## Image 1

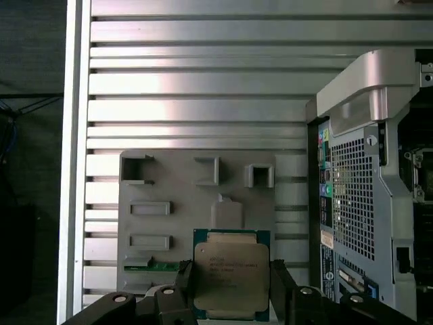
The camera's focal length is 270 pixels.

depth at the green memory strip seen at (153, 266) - 35.5 centimetres
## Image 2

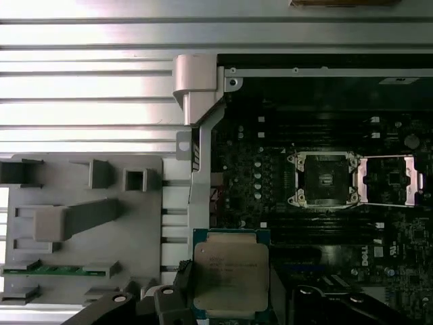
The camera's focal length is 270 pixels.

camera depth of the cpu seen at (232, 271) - 15.1 centimetres
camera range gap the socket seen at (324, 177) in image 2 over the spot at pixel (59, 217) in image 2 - 11.8 centimetres
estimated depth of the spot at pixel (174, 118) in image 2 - 38.4 centimetres
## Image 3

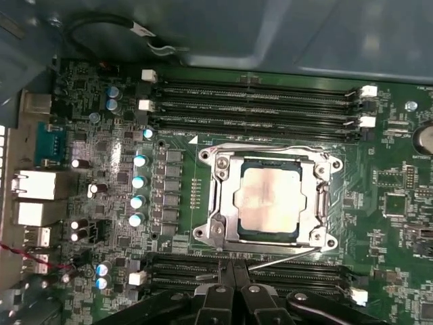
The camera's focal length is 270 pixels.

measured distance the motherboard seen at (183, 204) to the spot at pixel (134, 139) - 5.7 centimetres
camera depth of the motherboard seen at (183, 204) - 19.1 centimetres
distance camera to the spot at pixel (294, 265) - 18.8 centimetres
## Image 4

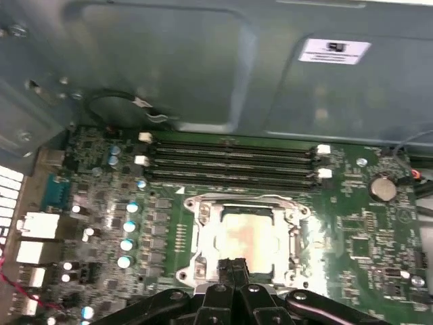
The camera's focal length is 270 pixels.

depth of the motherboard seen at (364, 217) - 22.0 centimetres
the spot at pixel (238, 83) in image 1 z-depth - 38.8 centimetres
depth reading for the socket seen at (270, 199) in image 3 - 18.3 centimetres
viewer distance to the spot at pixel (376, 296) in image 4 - 20.2 centimetres
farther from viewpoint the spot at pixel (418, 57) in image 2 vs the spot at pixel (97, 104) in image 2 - The spot at pixel (97, 104) in image 2
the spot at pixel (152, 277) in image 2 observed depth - 36.7 centimetres
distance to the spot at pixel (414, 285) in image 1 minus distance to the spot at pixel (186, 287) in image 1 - 8.5 centimetres
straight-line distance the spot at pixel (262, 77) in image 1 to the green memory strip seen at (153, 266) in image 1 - 30.4 centimetres
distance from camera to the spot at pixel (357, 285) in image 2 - 34.8 centimetres
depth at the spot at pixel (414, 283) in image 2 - 34.6 centimetres
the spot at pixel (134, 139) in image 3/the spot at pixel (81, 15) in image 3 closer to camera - The spot at pixel (81, 15) in image 3
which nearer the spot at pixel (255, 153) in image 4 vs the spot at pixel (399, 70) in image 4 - The spot at pixel (399, 70) in image 4
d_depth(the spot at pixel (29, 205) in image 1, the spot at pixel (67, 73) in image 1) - 81.0 centimetres
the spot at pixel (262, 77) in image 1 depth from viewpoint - 38.8 centimetres
